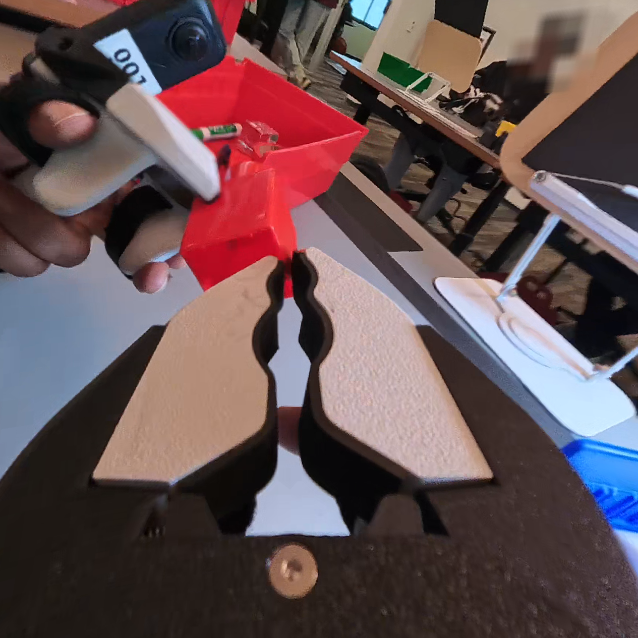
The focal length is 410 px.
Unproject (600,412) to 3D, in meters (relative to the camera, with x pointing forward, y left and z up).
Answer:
(0.457, -0.292, -0.094)

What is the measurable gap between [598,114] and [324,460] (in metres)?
0.506

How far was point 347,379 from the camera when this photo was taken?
83mm

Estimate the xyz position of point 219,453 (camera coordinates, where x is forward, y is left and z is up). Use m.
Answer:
(0.068, 0.017, -0.022)

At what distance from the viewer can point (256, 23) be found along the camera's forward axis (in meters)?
3.062

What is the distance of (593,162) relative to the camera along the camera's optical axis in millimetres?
413

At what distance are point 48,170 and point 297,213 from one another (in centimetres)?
36.8

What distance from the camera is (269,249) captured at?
0.124m

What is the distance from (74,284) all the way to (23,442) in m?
0.117

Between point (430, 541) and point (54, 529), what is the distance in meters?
0.052

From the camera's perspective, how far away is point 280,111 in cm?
56.1

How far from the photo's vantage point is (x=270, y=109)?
1.855ft

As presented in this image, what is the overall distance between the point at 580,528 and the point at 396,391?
1.28 inches

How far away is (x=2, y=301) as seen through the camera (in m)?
0.235

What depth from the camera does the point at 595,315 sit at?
6.741 ft

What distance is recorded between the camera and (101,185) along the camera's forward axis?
141 millimetres

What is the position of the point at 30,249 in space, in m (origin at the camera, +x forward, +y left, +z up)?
(0.182, 0.138, 0.034)

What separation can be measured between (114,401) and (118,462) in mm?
14
